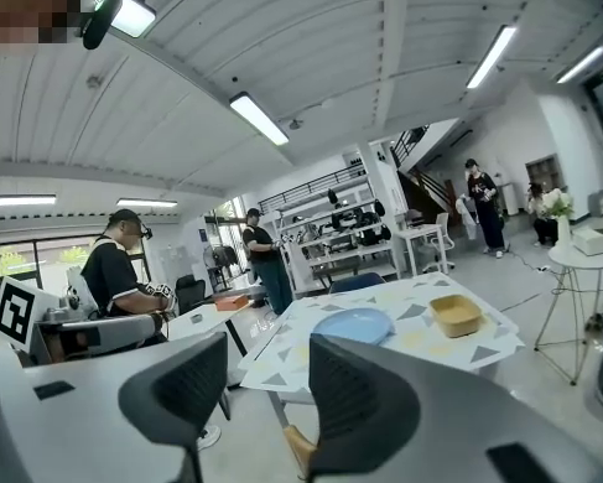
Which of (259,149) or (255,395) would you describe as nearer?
(255,395)

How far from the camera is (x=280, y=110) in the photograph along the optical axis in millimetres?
2252

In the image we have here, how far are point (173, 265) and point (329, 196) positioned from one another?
394.5 cm

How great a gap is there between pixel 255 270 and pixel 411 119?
4.089 metres

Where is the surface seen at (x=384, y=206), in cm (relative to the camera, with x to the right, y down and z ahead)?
(152.1, -63.9, 332.3)

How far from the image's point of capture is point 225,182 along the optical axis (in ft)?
12.846

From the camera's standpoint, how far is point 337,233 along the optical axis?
10.690 ft

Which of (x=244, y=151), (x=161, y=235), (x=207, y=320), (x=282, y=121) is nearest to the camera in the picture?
(x=207, y=320)

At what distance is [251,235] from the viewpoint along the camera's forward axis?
2.683m

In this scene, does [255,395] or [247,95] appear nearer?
[255,395]

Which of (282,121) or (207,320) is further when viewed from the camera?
(282,121)

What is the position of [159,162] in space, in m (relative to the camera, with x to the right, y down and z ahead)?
(-2.132, -1.240, 2.232)

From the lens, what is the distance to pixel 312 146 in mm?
3685

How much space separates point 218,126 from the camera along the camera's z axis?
2081mm

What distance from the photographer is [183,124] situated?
177.1 cm

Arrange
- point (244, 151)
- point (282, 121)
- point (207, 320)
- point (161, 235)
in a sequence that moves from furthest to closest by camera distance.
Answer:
1. point (161, 235)
2. point (244, 151)
3. point (282, 121)
4. point (207, 320)

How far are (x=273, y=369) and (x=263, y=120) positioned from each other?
2.213 metres

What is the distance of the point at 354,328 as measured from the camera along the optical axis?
0.565 m

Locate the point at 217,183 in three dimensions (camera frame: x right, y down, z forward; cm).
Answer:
(-185.1, -131.0, 379.9)

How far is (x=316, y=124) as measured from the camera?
2909 mm

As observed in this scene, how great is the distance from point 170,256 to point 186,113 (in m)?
3.516

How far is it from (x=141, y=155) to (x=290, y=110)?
218.6 cm

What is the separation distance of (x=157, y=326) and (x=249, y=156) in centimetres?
351.3
